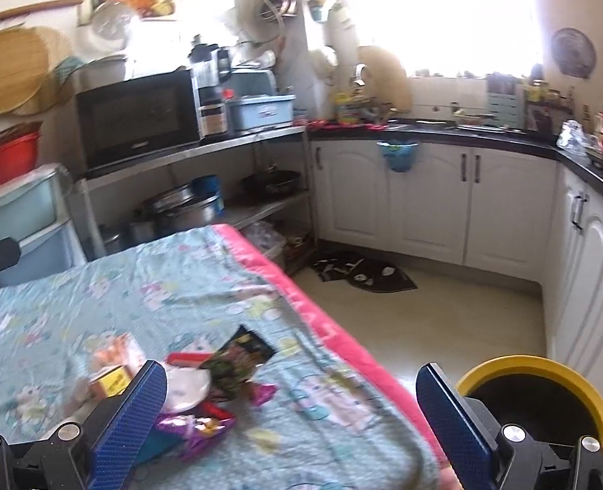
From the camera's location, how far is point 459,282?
148.1 cm

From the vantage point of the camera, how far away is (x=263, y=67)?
60.20 inches

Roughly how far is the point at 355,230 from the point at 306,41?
121.6 centimetres

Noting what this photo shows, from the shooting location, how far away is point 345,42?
70.84 inches

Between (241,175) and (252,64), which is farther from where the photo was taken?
(241,175)

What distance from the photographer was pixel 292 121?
169.5 centimetres

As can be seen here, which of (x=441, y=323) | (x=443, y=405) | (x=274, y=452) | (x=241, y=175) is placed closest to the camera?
(x=443, y=405)

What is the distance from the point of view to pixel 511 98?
4.484 ft

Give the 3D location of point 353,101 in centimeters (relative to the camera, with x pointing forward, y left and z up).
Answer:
(182.5, -32.7, 90.5)

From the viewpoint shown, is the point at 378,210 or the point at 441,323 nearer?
the point at 441,323

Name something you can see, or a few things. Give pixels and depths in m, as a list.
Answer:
- floor mat (363, 270): 1.658 m
- yellow-rimmed bin (546, 411): 0.326 m
- dark packet (240, 355): 0.312 m

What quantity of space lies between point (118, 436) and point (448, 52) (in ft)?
7.074

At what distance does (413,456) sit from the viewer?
8.88 inches

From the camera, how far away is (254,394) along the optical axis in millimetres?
290

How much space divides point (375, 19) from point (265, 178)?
4.492 ft

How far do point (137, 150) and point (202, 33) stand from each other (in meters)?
1.016

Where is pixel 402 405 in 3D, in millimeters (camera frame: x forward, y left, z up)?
(286, -107, -164)

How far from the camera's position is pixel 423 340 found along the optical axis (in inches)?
45.16
